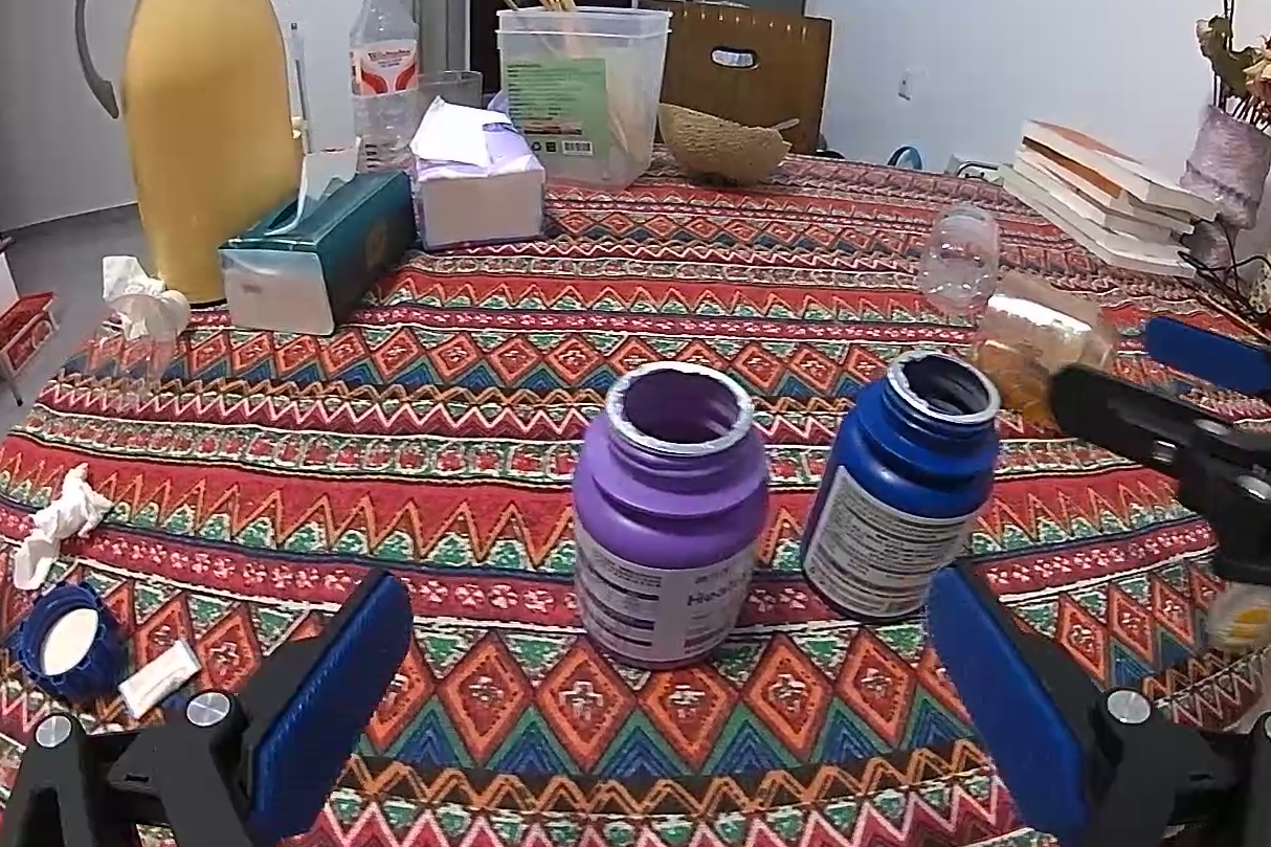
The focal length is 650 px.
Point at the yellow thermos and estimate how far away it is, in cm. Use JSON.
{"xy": [202, 108], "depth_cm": 32.0}
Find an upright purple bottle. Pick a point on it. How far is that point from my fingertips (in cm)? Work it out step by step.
Where the fingertips would meet: at (665, 560), depth ≈ 13.1 cm
Upright purple bottle: at (670, 516), depth ≈ 17.2 cm
Ahead = object depth - fingertip depth = 17.2 - 13.1 = 4.1 cm
Right of the fingertips ≈ 0.1 cm
Down from the fingertips ≈ -0.1 cm
Distance = sqrt(ahead^2 + right^2 + down^2) = sqrt(4.1^2 + 0.1^2 + (-0.1)^2) = 4.1 cm
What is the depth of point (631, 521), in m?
0.179
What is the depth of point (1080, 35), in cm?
102.5
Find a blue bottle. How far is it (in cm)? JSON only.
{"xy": [898, 495], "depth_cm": 20.2}
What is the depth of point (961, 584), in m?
0.101
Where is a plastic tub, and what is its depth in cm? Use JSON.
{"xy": [584, 92], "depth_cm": 54.9}
